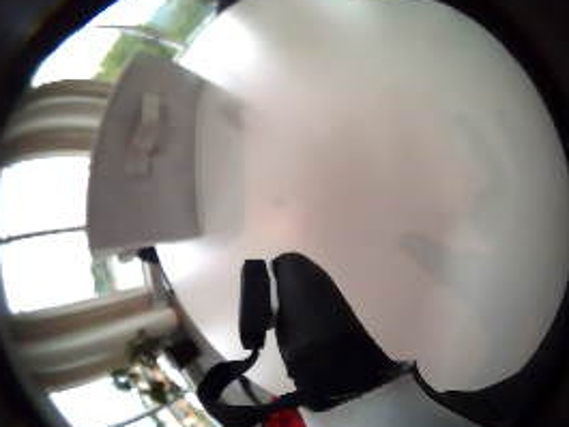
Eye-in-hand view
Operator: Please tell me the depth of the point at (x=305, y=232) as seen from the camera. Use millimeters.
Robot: 140 mm
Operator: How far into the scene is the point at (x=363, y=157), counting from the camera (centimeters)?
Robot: 11.8 cm
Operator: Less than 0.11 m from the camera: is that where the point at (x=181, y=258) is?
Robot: no
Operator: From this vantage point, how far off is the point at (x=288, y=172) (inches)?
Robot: 5.8 in
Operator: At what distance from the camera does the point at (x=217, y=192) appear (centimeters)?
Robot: 19.4 cm
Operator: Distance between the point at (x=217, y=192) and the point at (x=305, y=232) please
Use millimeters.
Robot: 121 mm
